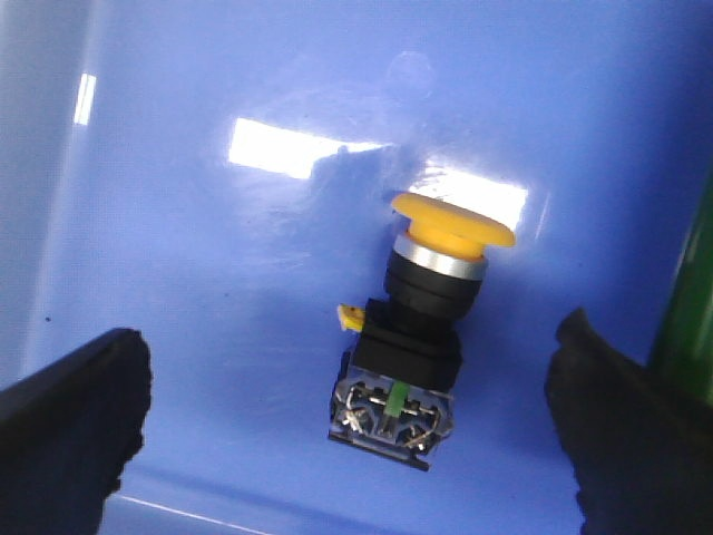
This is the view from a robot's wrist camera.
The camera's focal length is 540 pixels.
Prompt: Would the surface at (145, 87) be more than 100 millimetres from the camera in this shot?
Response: yes

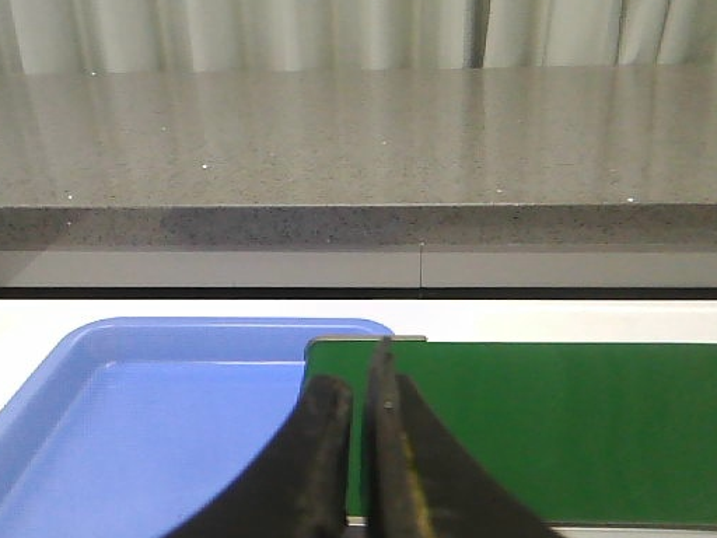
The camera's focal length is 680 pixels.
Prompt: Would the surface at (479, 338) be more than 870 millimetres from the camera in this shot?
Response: no

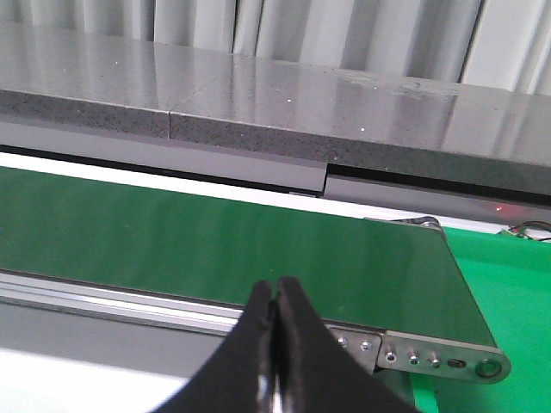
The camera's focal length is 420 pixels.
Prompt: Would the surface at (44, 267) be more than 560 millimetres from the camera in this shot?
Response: no

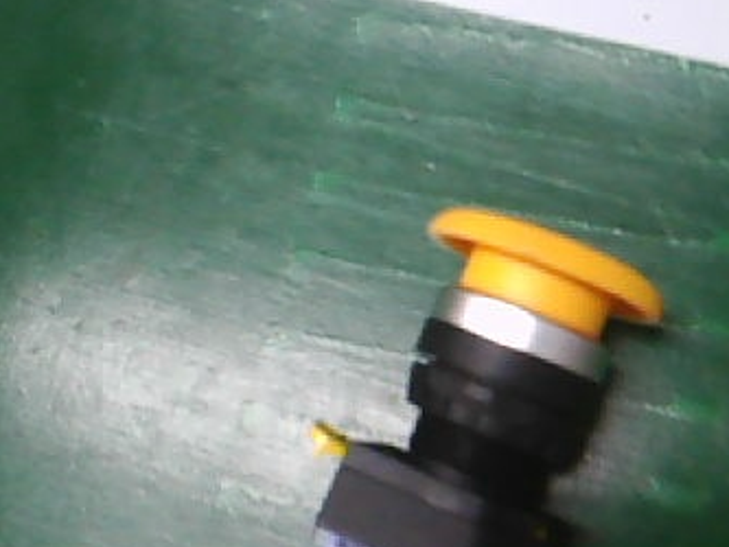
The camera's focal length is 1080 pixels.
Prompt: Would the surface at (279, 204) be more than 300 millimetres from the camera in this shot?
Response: no

